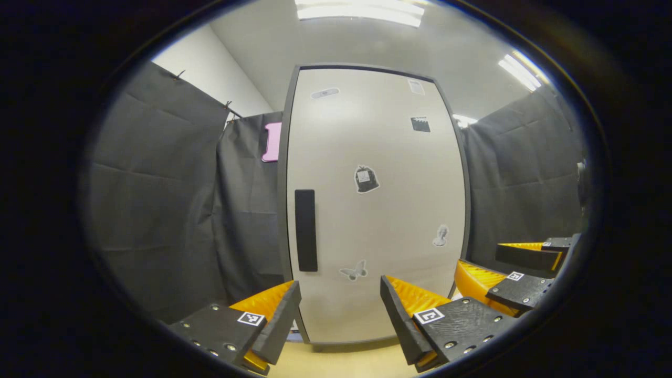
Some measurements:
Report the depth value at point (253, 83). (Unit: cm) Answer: 208
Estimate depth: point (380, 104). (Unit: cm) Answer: 33
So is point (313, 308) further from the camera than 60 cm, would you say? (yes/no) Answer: No.
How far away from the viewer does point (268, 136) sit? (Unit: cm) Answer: 120
